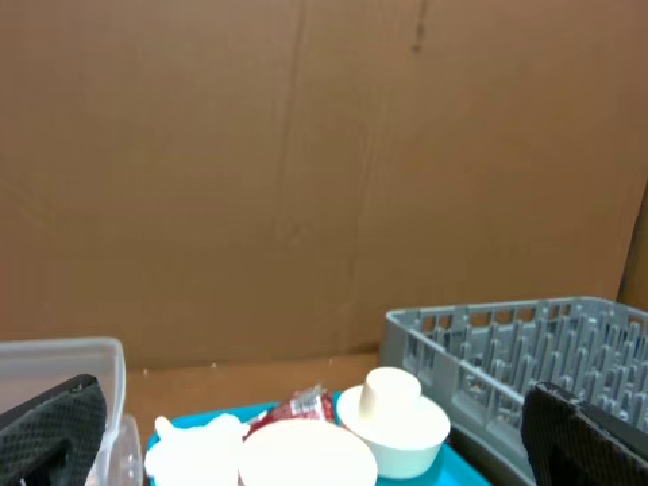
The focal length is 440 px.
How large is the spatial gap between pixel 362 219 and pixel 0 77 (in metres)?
0.493

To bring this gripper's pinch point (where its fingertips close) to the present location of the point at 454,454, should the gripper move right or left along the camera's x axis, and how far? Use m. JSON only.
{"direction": "right", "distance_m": 0.142}

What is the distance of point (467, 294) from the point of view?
80.1cm

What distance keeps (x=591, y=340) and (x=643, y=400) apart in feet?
0.698

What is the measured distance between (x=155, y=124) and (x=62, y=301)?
0.842 feet

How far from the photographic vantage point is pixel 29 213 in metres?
0.521

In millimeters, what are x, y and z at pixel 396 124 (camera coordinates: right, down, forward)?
(110, -181, 674)

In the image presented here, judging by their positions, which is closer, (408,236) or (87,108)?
(87,108)

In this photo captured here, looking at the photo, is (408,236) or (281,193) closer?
(281,193)

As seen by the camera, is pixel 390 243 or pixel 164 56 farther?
pixel 390 243

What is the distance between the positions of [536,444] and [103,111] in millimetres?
571

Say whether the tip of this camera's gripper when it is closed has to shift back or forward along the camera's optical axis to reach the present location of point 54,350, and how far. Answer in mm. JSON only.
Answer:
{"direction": "forward", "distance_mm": 326}

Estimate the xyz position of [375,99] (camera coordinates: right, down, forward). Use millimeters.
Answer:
(77, -213, 652)

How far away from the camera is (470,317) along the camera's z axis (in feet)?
2.331

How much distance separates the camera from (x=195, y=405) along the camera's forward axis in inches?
21.06

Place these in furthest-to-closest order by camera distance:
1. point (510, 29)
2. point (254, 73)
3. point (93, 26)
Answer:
point (510, 29) → point (254, 73) → point (93, 26)

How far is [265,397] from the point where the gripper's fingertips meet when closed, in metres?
0.512

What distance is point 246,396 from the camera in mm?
568

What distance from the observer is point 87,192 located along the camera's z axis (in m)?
0.539

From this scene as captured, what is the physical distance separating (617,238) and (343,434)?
31.80 inches

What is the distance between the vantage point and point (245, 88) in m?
0.579

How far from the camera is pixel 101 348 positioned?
43.9cm

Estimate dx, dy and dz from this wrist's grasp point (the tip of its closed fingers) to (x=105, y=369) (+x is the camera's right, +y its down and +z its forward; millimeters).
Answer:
(-221, 96, 348)

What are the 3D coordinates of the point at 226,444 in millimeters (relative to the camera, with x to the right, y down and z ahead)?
(-90, 185, 398)

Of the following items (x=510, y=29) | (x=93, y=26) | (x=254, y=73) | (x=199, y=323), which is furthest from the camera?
(x=510, y=29)

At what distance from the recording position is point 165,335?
611mm

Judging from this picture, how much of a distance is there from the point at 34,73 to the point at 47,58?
2.3cm
